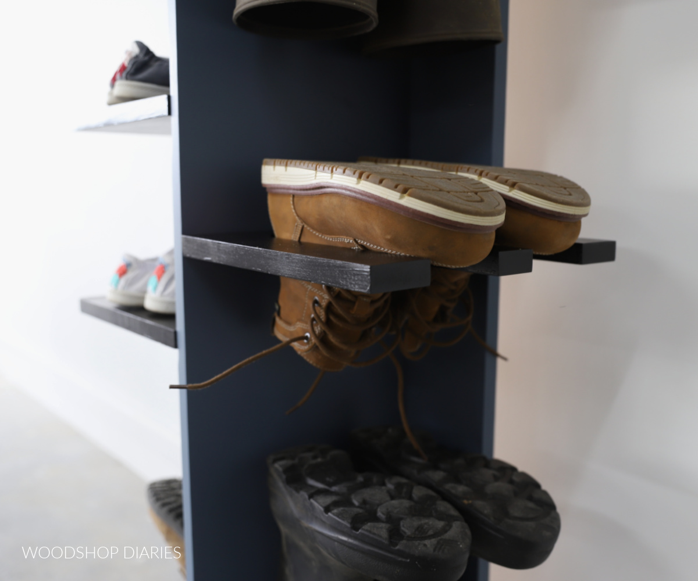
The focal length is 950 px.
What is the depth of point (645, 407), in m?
1.253
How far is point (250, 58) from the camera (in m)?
1.110
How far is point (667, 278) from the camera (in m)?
1.214
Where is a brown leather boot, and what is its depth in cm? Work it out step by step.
Pixel: (383, 210)
Endpoints: (268, 191), (498, 225)
Size in the image = sqrt((498 - 268)**2 + (225 - 191)**2) = 232 px
Physical size ~ 22.0 cm
Depth = focal length * physical size / size in the image = 950 * 22.0 / 232 = 90.1 cm
